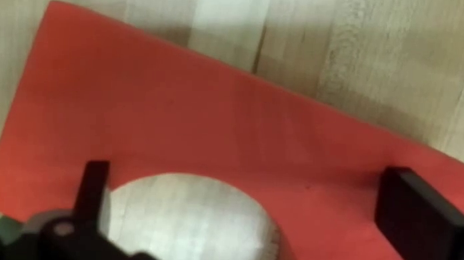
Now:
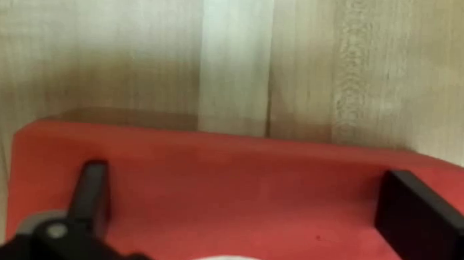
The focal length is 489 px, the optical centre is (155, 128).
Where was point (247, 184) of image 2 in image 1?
[215, 104]
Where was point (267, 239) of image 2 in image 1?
[224, 162]
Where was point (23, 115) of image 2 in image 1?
[20, 5]
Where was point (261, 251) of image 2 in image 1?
[217, 173]
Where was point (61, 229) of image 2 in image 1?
on the gripper
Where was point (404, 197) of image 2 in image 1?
on the gripper
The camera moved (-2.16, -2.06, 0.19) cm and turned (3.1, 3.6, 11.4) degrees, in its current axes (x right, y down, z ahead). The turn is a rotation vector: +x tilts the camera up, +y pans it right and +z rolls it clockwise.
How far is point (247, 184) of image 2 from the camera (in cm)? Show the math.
In image 1: (215, 104)
Lens distortion: small
Corrected for the turn = (215, 104) rotated by (-3.1, -3.6, -11.4) degrees = (181, 122)
Shift in x = 181 - 247 = -66 px
Pixels from centre = 181 - 155 = 26 px
Depth = (focal length * move right - pixels from centre * move ahead) / shift = (489 * (-2.16) - 26 * 0.19) / (-66) = (-1056.24 - 4.94) / (-66) = -1061.18 / (-66) = 16.1 cm
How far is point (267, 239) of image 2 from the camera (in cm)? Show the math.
In image 1: (224, 162)
Lens distortion: small
Corrected for the turn = (224, 162) rotated by (-3.1, -3.6, -11.4) degrees = (201, 177)
Shift in x = 201 - 267 = -66 px
Pixels from centre = 201 - 155 = 46 px
Depth = (focal length * move right - pixels from centre * move ahead) / shift = (489 * (-2.16) - 46 * 0.19) / (-66) = (-1056.24 - 8.74) / (-66) = -1064.98 / (-66) = 16.1 cm
